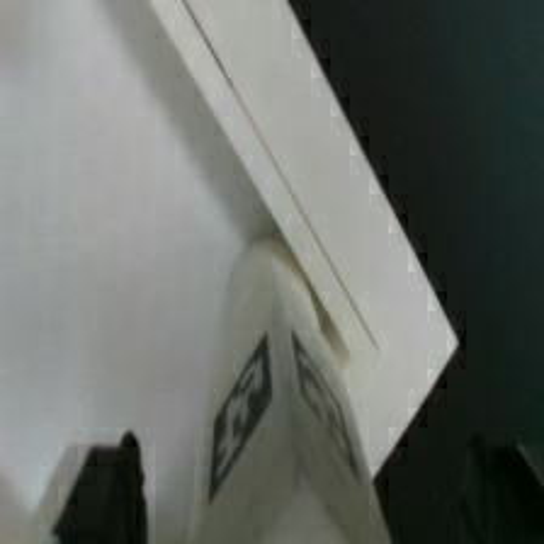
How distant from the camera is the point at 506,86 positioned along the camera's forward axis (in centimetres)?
14.8

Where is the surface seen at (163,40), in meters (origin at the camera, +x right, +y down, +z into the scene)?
(-0.039, -0.044, 0.133)

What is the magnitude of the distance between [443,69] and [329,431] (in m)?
0.101

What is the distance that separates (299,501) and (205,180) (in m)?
0.096

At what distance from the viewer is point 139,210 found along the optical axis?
0.143 m

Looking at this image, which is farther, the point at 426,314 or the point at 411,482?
the point at 411,482

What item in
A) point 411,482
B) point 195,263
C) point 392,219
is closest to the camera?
point 392,219

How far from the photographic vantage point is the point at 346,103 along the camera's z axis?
0.144m

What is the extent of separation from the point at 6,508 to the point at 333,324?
14.3 centimetres

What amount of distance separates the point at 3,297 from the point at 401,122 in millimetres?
158

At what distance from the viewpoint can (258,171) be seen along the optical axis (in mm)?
116

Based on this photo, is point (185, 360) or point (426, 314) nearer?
point (426, 314)

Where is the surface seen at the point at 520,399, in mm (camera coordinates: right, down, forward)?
(110, 33, 172)

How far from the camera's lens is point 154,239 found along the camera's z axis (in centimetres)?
14.5

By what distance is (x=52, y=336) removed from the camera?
0.494 feet

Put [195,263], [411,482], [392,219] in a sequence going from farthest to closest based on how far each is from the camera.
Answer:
[411,482]
[195,263]
[392,219]

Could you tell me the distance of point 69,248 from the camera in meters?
0.146

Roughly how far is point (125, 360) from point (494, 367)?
0.156 meters

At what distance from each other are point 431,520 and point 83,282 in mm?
162

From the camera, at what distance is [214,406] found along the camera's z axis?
0.345 feet

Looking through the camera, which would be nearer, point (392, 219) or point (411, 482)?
point (392, 219)

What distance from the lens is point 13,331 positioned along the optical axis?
15.0 centimetres

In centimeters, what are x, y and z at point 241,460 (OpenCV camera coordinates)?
(-0.7, 2.2, 8.0)
